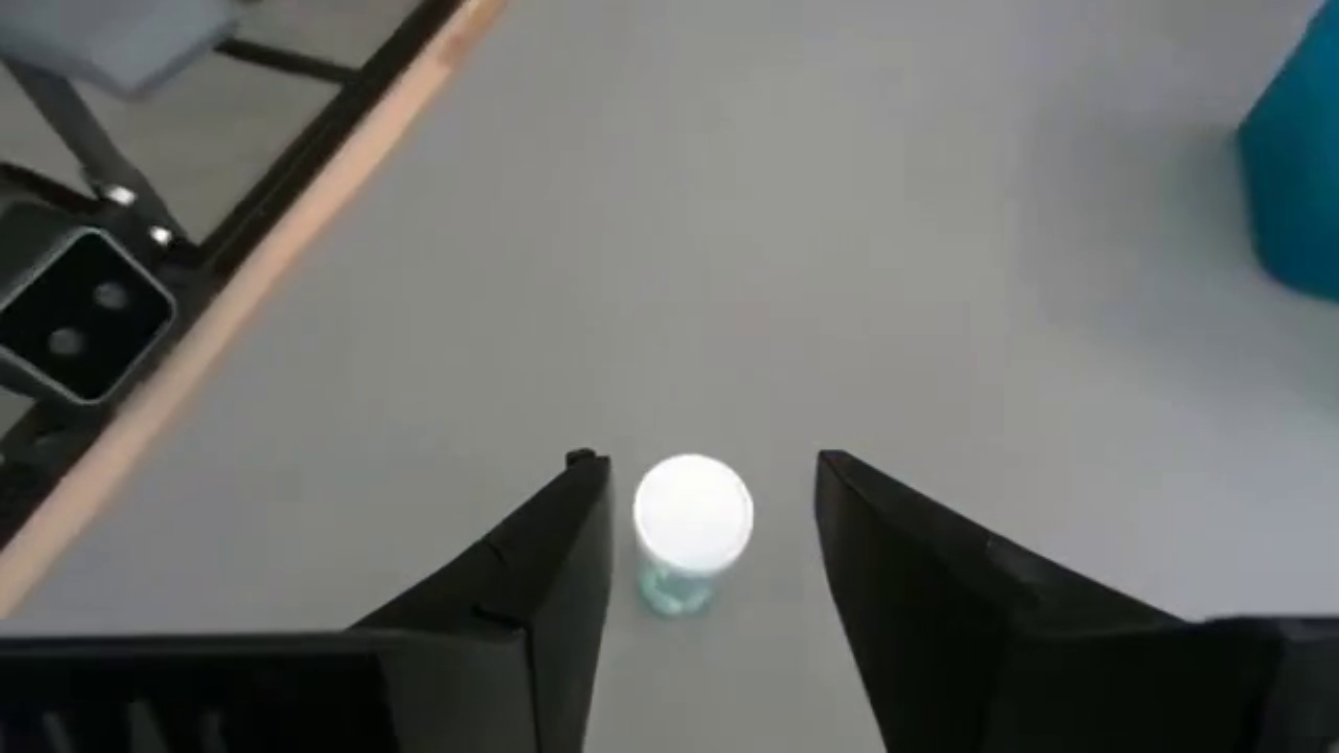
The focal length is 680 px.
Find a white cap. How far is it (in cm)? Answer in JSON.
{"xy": [691, 513], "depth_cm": 16.5}
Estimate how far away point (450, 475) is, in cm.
22.7
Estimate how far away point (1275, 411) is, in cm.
25.8
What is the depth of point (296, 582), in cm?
20.5
